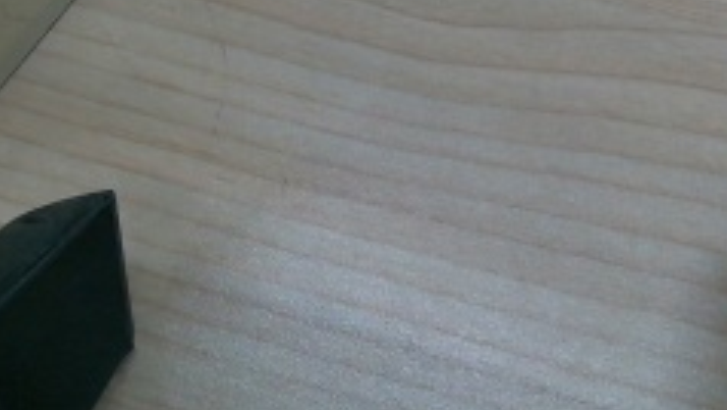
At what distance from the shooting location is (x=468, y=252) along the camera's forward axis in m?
0.135

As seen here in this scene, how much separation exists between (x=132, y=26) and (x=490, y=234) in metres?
0.099

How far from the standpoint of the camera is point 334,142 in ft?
0.481

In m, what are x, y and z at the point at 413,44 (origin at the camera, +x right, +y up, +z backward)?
(0.012, 0.038, -0.156)

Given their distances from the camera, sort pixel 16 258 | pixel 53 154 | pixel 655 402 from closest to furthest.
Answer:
pixel 16 258 < pixel 655 402 < pixel 53 154

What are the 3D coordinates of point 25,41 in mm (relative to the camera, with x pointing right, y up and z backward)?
(-80, 39, -158)

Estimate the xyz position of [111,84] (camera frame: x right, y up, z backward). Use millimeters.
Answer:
(-59, 28, -156)

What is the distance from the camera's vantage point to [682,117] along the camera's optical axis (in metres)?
0.145

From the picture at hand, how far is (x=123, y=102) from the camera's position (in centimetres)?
15.4

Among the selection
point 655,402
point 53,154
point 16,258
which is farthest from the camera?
point 53,154

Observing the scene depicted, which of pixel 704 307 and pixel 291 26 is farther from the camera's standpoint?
pixel 291 26

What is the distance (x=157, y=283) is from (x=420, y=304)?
0.053m

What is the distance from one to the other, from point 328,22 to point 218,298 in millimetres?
70

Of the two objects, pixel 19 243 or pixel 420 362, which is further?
pixel 420 362

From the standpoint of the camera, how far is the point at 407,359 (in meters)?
0.128

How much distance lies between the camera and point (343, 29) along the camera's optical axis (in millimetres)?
158

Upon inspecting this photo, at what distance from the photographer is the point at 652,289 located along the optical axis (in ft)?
0.427

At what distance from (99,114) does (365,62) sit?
0.203 feet

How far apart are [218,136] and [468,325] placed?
0.068 metres

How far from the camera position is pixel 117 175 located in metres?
0.147

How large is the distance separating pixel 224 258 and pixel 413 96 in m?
0.055

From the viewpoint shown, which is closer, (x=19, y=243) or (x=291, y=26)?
(x=19, y=243)

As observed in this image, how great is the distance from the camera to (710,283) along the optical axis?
0.427 feet
